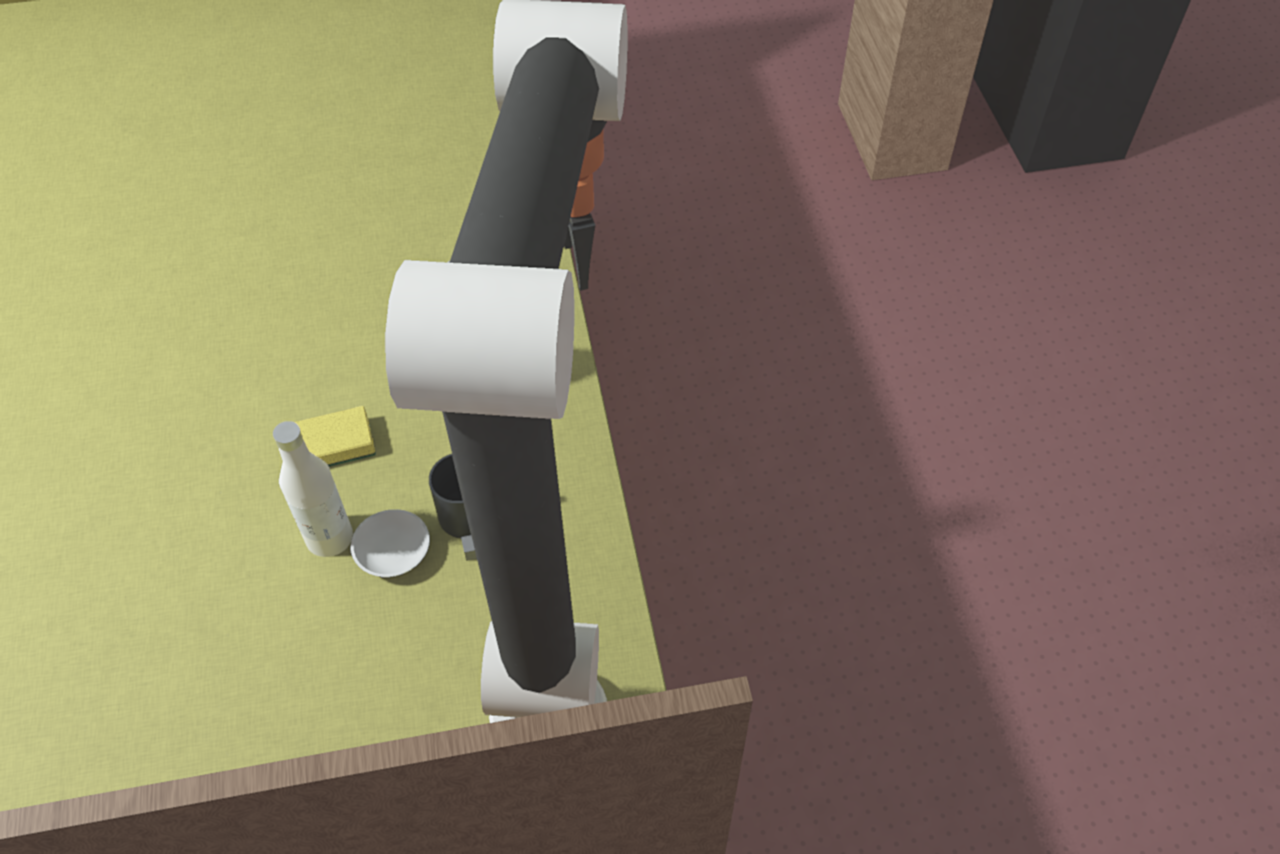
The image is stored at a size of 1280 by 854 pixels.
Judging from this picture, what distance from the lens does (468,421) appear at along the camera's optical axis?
2.807 feet

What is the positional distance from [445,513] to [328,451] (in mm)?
202

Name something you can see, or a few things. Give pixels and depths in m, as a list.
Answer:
- bowl (390, 542): 1.555 m
- bottle (311, 494): 1.436 m

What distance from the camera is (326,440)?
161.6 cm

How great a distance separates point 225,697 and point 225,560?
0.188 metres

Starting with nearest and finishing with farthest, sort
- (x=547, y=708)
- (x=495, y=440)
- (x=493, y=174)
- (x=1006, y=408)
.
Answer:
(x=495, y=440), (x=493, y=174), (x=547, y=708), (x=1006, y=408)

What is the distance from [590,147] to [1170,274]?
1963 millimetres

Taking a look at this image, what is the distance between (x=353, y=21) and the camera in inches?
86.22

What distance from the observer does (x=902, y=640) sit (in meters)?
2.198

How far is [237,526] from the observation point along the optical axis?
1.574 meters

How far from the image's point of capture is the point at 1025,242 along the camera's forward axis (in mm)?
2774

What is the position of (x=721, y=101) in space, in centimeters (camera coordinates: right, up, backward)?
(20.5, 81.7, -306.2)

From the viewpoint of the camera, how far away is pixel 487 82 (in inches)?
82.29

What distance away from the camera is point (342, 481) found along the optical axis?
5.297 feet

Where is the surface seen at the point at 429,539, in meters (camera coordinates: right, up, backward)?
(-0.270, -0.144, -1.562)

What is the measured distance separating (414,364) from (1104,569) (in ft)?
5.990

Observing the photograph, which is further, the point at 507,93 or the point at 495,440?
the point at 507,93

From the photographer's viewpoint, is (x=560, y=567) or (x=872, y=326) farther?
(x=872, y=326)
